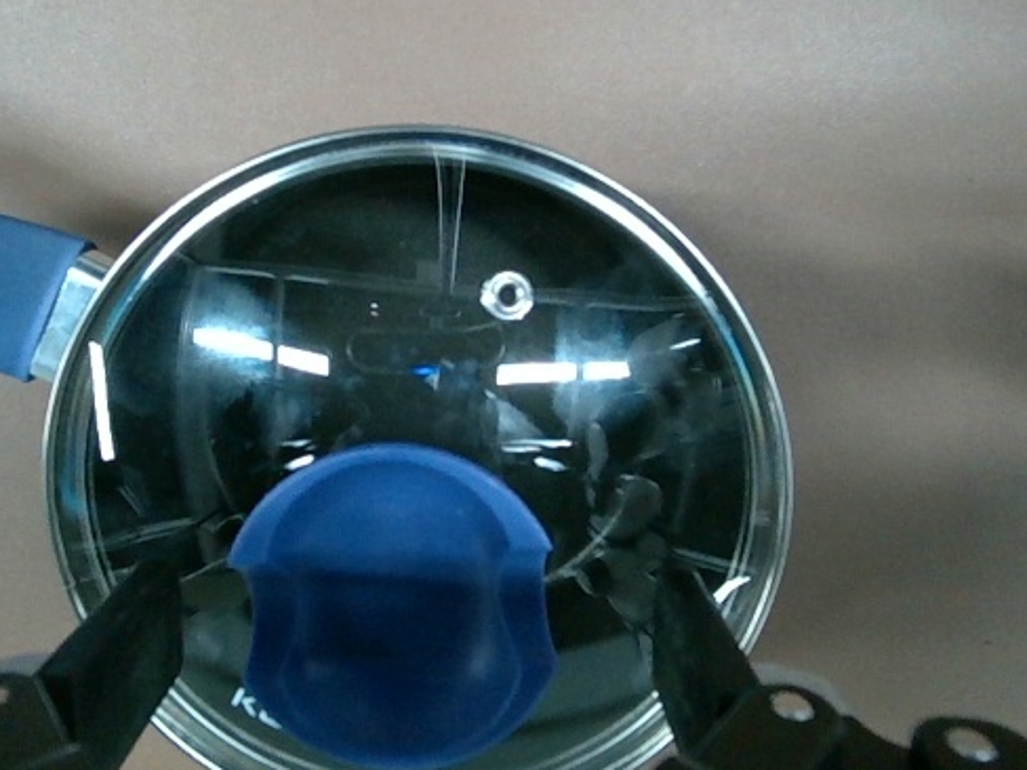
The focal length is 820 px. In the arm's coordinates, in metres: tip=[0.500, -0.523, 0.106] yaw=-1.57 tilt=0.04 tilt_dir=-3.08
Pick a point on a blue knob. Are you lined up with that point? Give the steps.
Blue knob: pixel (390, 606)
Going straight down, the gripper lands at: (418, 616)
Offset right in the picture ≈ -0.004 m
Offset up in the picture ≈ 0.011 m
Picture right, in the arm's axes = (cos(yaw), sin(yaw)) = (cos(-1.57), sin(-1.57)) = (0.001, -1.000)
Picture up, in the arm's axes = (-sin(yaw), cos(yaw)) = (1.000, 0.001)
Move = offset right · picture right + offset up · picture up = -0.004 · (0.001, -1.000) + 0.011 · (1.000, 0.001) = (0.011, 0.004) m
New position = tip + move = (0.500, -0.523) + (0.011, 0.004) = (0.511, -0.519) m
Length of the move = √(0.011² + 0.004²) = 0.012 m
Lined up (within 0.02 m)? 0.012 < 0.02, so yes
